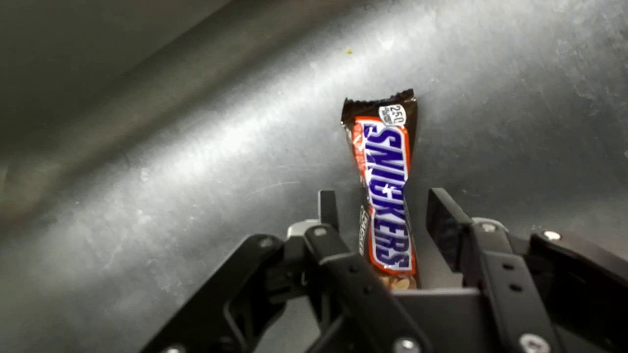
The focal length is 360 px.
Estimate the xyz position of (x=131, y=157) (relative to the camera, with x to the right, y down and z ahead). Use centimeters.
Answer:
(-10.9, -0.9, 20.9)

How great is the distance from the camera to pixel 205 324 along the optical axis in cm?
8.4

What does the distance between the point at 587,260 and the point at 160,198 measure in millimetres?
205

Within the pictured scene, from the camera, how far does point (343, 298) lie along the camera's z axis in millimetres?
85

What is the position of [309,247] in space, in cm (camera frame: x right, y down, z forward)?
(-0.2, 2.4, 11.5)

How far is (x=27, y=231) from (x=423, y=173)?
224mm

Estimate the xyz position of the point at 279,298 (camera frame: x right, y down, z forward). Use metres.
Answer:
(-0.012, 0.041, 0.116)

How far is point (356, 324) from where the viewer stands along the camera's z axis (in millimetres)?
78

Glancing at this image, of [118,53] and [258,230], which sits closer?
[118,53]

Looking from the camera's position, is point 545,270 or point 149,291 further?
point 149,291

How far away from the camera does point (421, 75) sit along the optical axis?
0.186 meters

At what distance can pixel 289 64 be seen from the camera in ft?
0.630

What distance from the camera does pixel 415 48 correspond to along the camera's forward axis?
0.184 meters

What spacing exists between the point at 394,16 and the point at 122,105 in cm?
15.2

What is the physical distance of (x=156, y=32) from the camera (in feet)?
0.529

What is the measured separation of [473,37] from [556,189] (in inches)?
3.55

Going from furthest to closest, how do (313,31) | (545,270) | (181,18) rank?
(313,31) → (181,18) → (545,270)

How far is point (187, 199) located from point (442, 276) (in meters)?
0.155

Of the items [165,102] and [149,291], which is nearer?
[165,102]

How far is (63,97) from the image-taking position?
0.559ft

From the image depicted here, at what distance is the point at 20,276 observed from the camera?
19.5 cm

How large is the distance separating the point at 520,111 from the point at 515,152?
21 mm

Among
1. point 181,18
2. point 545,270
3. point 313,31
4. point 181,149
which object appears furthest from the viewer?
point 181,149
